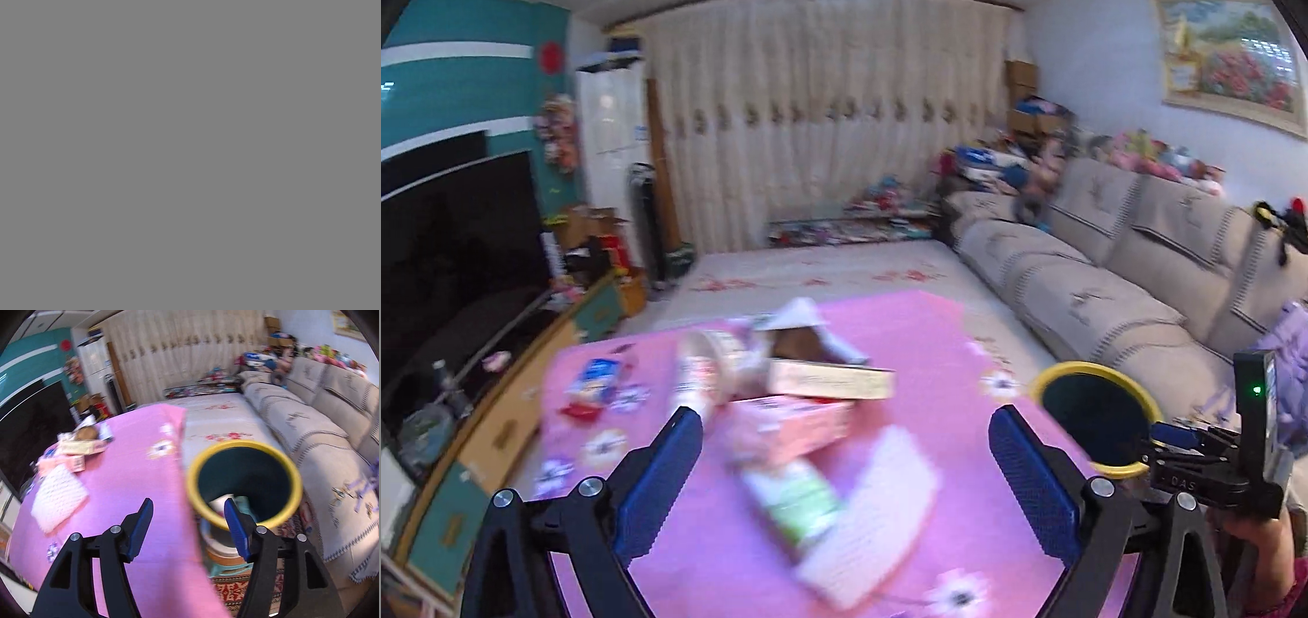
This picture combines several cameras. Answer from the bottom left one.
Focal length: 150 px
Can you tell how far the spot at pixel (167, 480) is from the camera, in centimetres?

23.4 centimetres.

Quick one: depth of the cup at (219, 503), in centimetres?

I'd say 38.6 centimetres.

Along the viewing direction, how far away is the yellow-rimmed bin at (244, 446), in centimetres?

33.9 centimetres or so.

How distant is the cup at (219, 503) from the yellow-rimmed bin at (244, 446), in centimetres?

Best guess: 16.7 centimetres.

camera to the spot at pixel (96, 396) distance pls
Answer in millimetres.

Depth: 1809 millimetres.

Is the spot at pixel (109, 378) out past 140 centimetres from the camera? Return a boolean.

True

